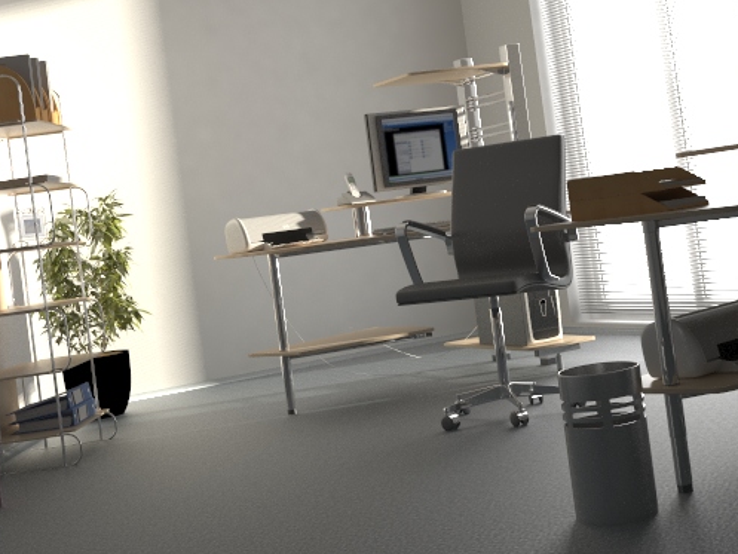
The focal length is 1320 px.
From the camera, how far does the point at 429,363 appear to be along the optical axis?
7142 millimetres

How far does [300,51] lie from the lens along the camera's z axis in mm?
7853

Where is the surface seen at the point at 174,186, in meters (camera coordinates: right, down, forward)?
(-1.08, -0.51, 7.53)

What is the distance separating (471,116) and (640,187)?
132 inches

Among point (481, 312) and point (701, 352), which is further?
point (481, 312)

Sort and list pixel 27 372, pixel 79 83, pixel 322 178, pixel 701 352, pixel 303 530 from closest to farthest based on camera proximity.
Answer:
1. pixel 701 352
2. pixel 303 530
3. pixel 27 372
4. pixel 79 83
5. pixel 322 178

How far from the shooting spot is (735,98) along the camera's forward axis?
6.35 m

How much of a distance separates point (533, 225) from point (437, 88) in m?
3.65

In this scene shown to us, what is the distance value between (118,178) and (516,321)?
8.34 feet

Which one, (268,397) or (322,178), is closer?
(268,397)

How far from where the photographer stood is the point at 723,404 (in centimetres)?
458

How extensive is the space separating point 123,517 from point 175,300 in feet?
11.0

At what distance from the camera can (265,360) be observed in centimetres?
774

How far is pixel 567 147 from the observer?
768 cm

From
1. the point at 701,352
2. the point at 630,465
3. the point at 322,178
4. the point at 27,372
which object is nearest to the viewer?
the point at 630,465

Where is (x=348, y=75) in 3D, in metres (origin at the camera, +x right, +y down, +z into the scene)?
(-0.13, -1.22, 7.98)

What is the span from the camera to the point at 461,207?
528 cm

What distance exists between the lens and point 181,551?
3.65m

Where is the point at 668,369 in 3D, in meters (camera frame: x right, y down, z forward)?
(0.78, 0.24, 3.39)

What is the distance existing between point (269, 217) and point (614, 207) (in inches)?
112

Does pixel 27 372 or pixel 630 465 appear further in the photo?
pixel 27 372

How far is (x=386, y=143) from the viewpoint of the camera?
6.30 m

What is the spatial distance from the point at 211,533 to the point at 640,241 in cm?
405
